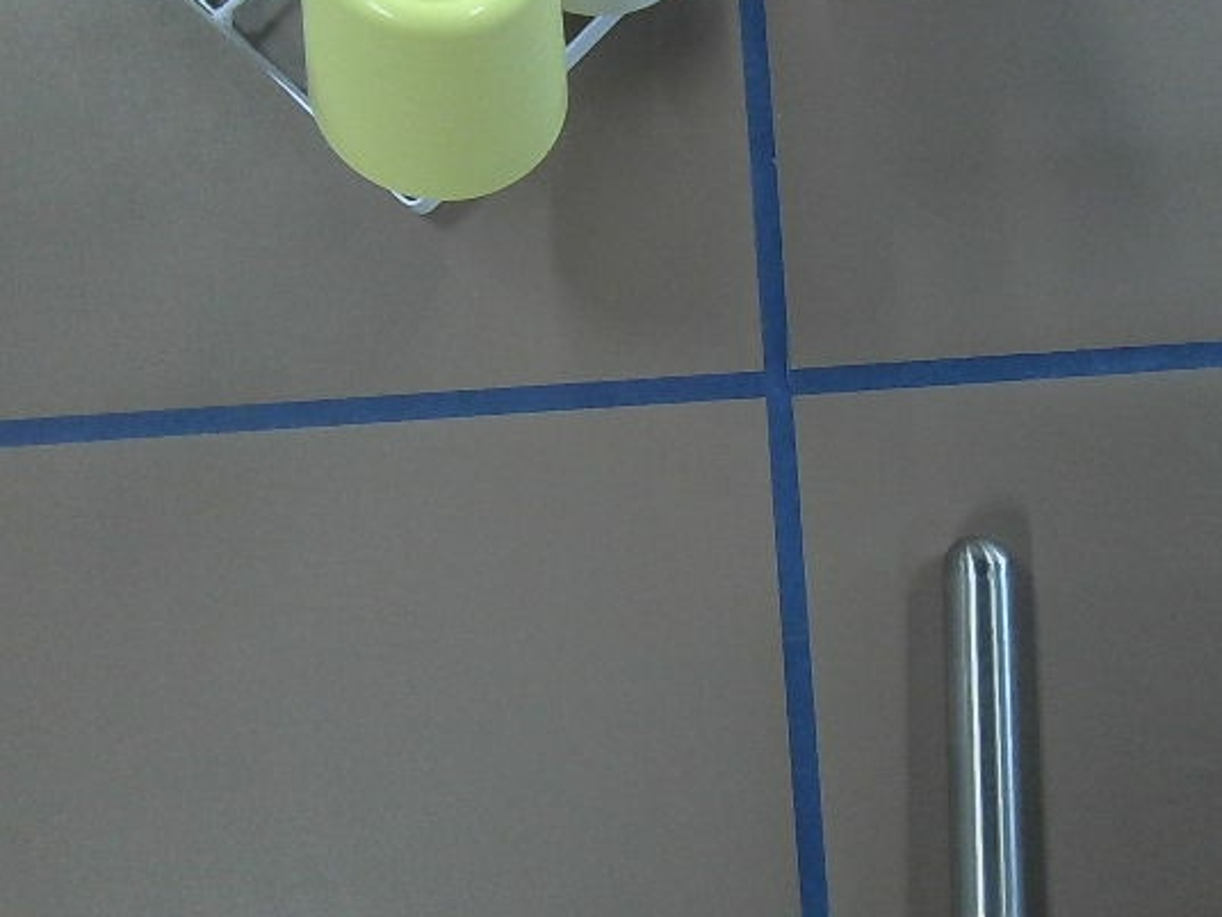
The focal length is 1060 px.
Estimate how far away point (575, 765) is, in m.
0.380
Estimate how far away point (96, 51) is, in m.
0.402
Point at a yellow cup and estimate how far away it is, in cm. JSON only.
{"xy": [434, 10], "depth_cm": 24.3}
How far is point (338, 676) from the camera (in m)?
0.383
